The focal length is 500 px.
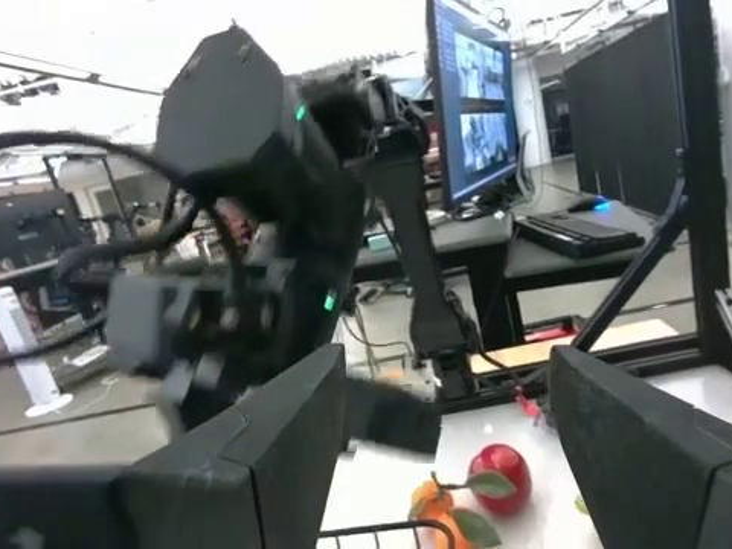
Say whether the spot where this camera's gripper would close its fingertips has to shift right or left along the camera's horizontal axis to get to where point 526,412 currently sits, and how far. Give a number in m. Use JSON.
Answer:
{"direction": "right", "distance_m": 0.194}

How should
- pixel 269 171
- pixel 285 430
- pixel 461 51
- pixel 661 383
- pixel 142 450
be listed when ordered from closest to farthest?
pixel 285 430 → pixel 269 171 → pixel 661 383 → pixel 461 51 → pixel 142 450

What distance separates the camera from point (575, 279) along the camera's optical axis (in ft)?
3.298

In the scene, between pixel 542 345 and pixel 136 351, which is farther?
pixel 542 345

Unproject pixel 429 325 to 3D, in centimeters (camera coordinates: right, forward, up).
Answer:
(8.4, 64.8, -6.7)

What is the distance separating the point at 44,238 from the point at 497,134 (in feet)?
11.469

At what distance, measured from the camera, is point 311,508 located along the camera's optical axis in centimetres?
8.2

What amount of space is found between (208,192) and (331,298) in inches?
3.17

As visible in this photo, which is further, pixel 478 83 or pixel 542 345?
pixel 478 83

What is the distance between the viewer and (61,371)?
382.8 cm

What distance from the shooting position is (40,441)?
9.848ft

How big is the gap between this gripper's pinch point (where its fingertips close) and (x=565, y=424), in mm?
27

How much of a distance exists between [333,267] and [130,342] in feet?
0.324

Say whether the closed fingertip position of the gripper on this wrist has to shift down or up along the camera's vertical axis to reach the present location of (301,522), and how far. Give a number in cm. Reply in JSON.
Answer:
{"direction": "down", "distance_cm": 1.8}

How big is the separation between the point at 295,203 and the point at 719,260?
598mm

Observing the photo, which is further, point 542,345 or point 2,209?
point 2,209

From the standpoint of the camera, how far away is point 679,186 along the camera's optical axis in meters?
0.587

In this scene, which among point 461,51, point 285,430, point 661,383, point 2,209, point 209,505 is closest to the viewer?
point 209,505

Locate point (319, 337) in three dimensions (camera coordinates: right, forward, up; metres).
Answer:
(-0.023, 0.250, -0.032)

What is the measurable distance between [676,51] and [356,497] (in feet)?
2.089

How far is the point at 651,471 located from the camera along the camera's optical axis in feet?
0.217

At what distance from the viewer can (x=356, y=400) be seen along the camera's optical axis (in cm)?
19.3

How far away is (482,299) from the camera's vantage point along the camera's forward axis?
42.96 inches

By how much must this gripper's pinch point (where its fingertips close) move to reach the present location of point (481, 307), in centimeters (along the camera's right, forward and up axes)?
(24.0, 98.2, -5.3)

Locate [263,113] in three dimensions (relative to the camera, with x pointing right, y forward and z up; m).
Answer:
(-0.041, 0.201, 0.064)

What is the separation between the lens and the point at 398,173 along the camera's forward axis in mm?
549

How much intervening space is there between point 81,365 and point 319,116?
4217 mm
